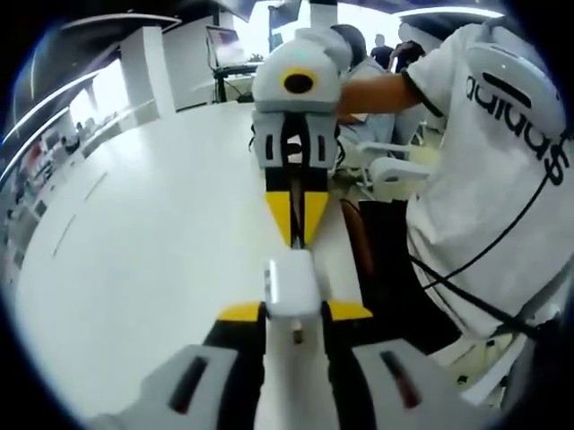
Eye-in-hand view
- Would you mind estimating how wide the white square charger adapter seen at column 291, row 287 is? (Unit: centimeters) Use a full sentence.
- A gripper closing on the white square charger adapter seen at column 291, row 287 needs an opening of about 3.4 centimeters.
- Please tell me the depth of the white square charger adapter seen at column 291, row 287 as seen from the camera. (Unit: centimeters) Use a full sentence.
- The white square charger adapter seen at column 291, row 287 sits 11.3 centimeters from the camera.
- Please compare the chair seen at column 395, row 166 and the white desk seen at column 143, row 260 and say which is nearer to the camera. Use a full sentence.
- Looking at the chair seen at column 395, row 166 and the white desk seen at column 143, row 260, the camera sits closer to the white desk.
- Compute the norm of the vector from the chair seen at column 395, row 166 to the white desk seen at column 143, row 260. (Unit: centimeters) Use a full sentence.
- The white desk seen at column 143, row 260 lies at a distance from the chair seen at column 395, row 166 of about 53.8 centimeters.
